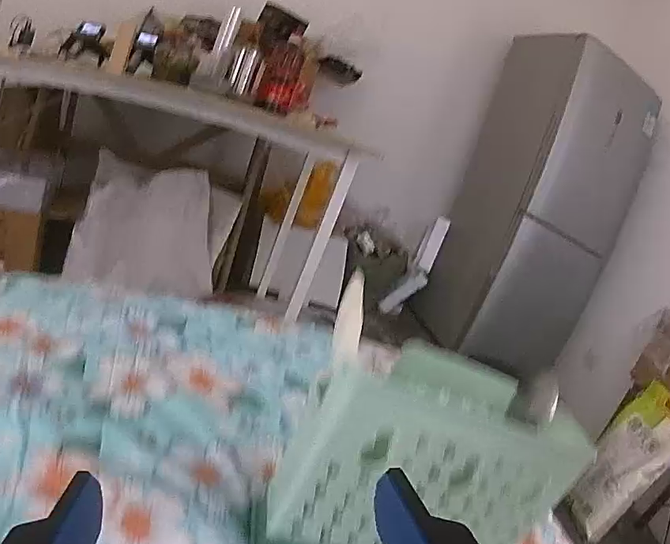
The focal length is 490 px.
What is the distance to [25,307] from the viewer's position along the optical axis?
1.270ft

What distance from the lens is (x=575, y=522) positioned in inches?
51.34

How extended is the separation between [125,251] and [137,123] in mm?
814

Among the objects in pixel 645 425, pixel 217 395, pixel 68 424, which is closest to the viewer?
pixel 68 424

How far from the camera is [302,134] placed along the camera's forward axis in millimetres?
1028

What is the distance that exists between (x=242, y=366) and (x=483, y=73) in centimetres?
238.9

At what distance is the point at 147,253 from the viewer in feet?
4.84

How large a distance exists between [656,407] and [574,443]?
1.46 m

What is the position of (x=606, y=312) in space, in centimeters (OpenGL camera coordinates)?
(134.0, -13.3, -210.9)

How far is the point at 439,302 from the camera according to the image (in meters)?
2.35

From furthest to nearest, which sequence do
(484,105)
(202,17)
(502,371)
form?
1. (484,105)
2. (202,17)
3. (502,371)

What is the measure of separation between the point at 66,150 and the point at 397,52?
5.163ft

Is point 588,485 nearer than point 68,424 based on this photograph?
No

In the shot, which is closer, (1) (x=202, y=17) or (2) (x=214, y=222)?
(2) (x=214, y=222)

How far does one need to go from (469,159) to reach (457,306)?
80.0 centimetres

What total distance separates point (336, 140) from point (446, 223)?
1395mm

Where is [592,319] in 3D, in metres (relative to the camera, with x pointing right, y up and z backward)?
(1.300, -0.175, -2.177)

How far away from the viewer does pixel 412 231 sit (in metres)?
2.52

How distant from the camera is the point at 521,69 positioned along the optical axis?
216.2cm

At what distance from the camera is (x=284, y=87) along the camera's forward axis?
1417 mm

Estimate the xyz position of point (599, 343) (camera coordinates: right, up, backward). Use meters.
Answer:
(1.303, -0.279, -2.101)

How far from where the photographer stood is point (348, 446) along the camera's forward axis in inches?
9.26

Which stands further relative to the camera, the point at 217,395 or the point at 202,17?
the point at 202,17
